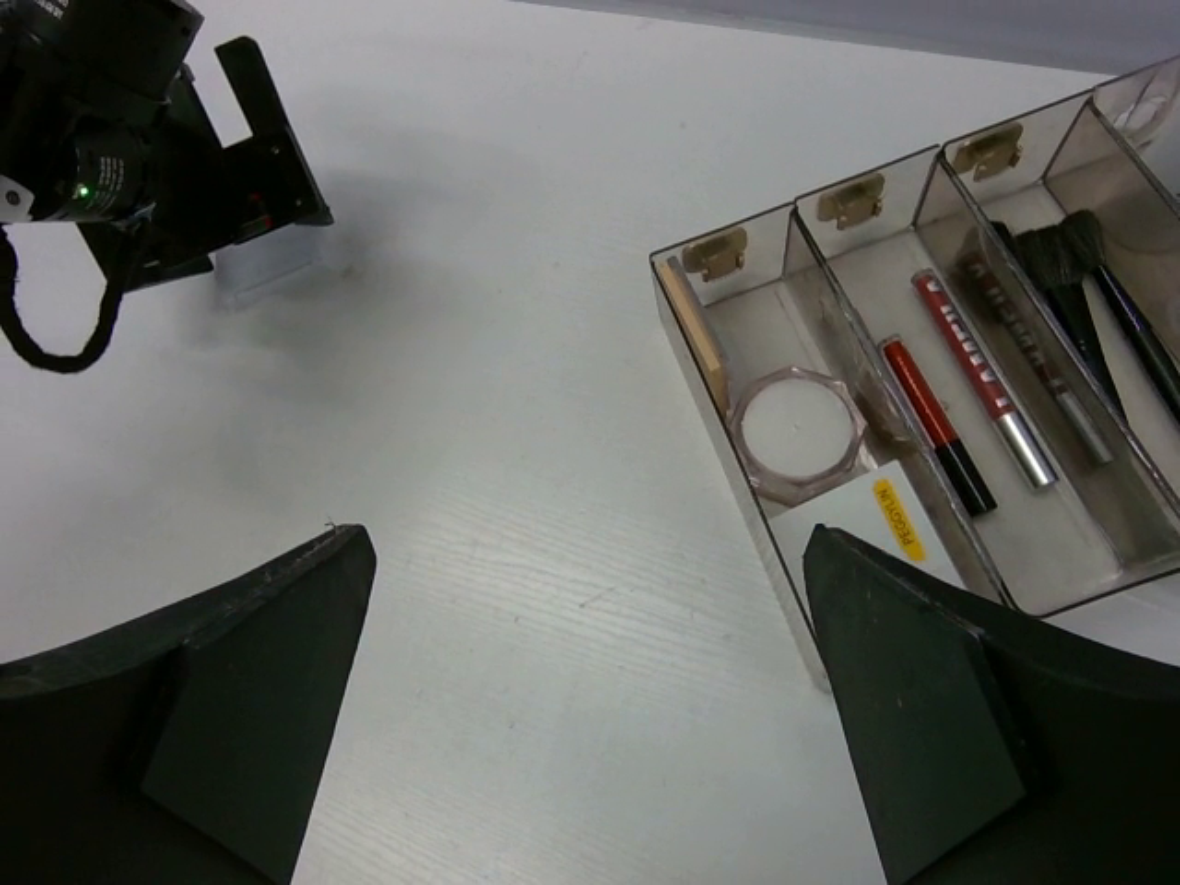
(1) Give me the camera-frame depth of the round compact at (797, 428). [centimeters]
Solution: Roughly 36.2 centimeters from the viewpoint.
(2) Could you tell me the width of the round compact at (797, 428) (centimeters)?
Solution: It measures about 6.1 centimeters.
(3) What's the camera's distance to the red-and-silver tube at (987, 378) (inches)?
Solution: Its depth is about 14.5 inches.
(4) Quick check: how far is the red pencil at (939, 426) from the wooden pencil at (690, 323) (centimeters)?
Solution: My estimate is 13.9 centimeters.
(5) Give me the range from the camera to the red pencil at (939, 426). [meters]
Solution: The camera is 0.367 meters from the red pencil at (939, 426).
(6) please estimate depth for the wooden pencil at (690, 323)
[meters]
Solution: About 0.351 meters from the camera.
